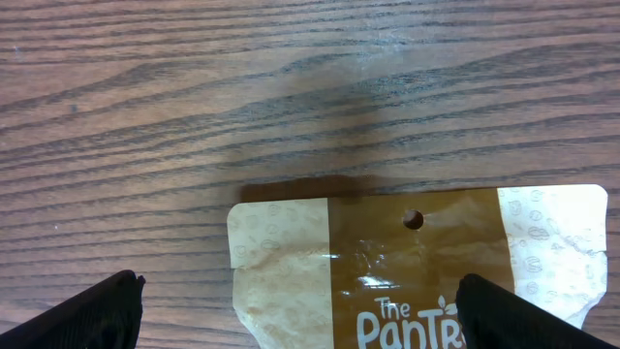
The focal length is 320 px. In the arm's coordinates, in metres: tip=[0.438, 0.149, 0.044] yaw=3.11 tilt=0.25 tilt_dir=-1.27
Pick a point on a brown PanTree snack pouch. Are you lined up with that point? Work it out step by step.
Brown PanTree snack pouch: at (347, 276)
Where the gripper would land: (313, 246)
Gap right in the picture ≈ 0.013 m
Gap up in the picture ≈ -0.011 m
Picture right, in the arm's axes = (cos(yaw), sin(yaw)) = (cos(3.11), sin(3.11)) = (-1.000, 0.032)
Picture up, in the arm's axes = (-sin(yaw), cos(yaw)) = (-0.032, -1.000)
Move = gap right × picture right + gap up × picture up = 0.013 × (-1.000, 0.032) + (-0.011) × (-0.032, -1.000) = (-0.013, 0.011) m
Goal = tip + move = (0.438, 0.149) + (-0.013, 0.011) = (0.425, 0.160) m
Length of the move = √((-0.013)² + 0.011²) = 0.017 m
Lined up (within 0.02 m)? 0.017 < 0.02, so yes
